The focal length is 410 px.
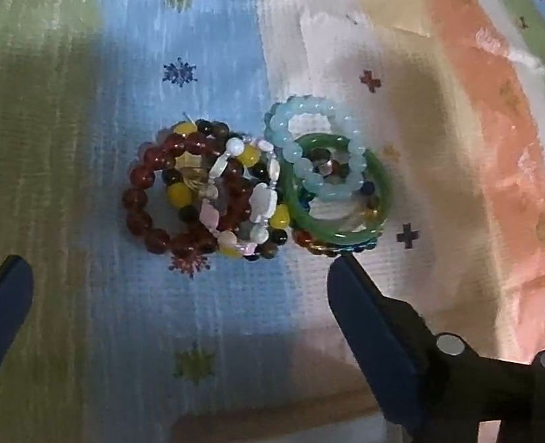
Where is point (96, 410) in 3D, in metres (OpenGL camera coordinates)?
(-0.081, -0.099, -0.176)

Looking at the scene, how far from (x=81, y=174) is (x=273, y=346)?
14.1 cm

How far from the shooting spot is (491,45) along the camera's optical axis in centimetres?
37.0

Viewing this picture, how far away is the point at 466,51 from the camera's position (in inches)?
13.56

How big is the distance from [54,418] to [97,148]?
0.15 metres

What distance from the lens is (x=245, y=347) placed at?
8.42 inches

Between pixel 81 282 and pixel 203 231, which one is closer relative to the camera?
pixel 81 282

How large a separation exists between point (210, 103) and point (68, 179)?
0.10m

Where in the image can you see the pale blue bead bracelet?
(313, 140)

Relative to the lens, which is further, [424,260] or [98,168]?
[424,260]

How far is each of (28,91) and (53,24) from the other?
53 mm

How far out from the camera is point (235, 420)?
0.666 feet

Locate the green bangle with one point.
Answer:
(347,199)

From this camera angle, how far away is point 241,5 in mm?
264

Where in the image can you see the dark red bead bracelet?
(154, 193)

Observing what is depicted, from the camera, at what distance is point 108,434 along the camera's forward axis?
175 millimetres

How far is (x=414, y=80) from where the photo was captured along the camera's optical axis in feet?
0.99

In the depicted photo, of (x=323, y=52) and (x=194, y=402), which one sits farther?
(x=323, y=52)

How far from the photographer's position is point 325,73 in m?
0.27

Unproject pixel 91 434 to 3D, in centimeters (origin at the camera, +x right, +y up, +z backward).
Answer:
(-8.2, -11.1, -17.1)
